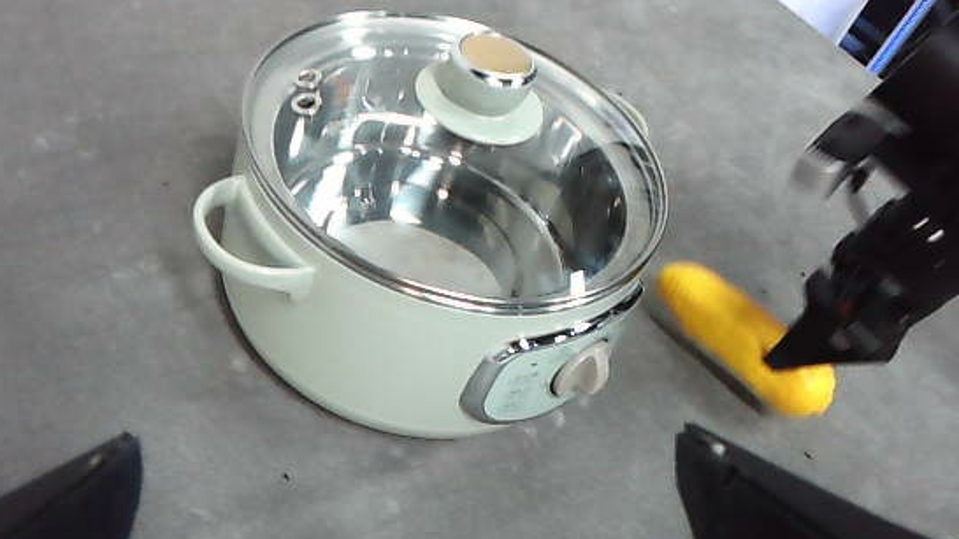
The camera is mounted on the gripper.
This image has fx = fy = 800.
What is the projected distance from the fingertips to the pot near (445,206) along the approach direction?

42.8 cm

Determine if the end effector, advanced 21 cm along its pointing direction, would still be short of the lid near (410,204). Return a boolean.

true

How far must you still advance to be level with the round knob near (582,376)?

26.3 cm

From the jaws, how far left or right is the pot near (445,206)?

right 2.5 cm

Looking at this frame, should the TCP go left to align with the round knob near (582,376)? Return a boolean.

false

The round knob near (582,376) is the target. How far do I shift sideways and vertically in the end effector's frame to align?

right 9.1 cm; down 11.6 cm

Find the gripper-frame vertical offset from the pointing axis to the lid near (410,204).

down 6.4 cm

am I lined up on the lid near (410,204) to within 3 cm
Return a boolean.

false

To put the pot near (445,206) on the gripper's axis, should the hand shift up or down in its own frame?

down

